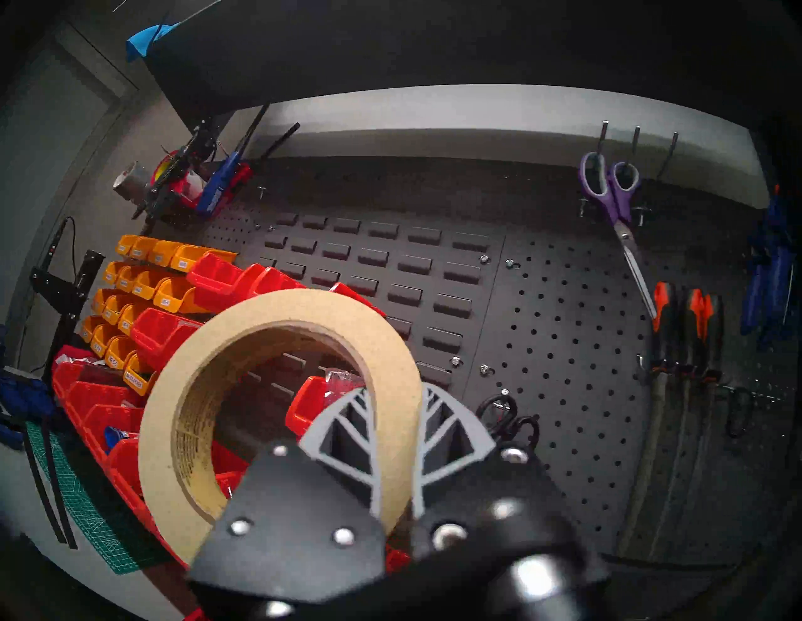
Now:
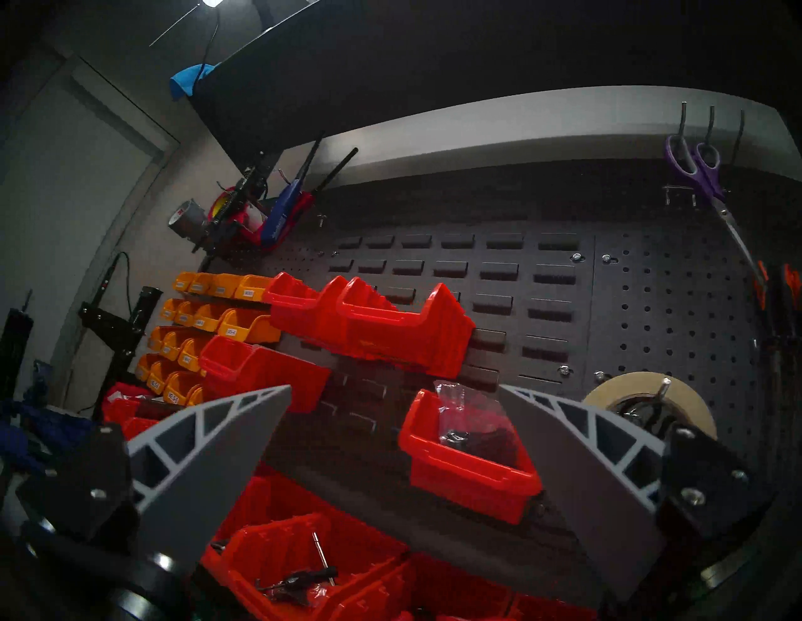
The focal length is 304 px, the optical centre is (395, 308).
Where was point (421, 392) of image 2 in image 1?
[310, 379]
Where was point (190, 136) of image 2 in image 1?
[148, 85]
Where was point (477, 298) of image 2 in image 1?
[392, 288]
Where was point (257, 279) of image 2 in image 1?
[193, 250]
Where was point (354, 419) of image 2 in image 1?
[275, 390]
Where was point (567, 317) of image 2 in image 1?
[466, 314]
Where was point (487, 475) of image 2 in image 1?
hidden
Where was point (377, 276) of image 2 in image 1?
[308, 257]
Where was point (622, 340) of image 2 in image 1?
[509, 340]
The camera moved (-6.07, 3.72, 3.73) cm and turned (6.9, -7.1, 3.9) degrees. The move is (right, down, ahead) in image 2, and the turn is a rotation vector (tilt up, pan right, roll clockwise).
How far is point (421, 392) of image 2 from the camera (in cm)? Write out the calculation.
Same point in image 1: (310, 379)
Lens distortion: small
Without the rotation = (310, 379) rotated by (-6.9, 7.1, -3.9) degrees = (353, 421)
Disparity in x = 353 − 421 = -68 px
Pixels from centre = 353 − 395 = -42 px
Depth = (focal length × move right − pixels from centre × move ahead) / disparity = (304 × (-6.07) − (-42) × 3.73) / (-68) = (-1845.28 − (-156.66)) / (-68) = -1688.62 / (-68) = 24.8 cm
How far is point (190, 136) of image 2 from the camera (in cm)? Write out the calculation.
Same point in image 1: (148, 85)
Lens distortion: too large to triangulate
Depth ≈ 201.3 cm
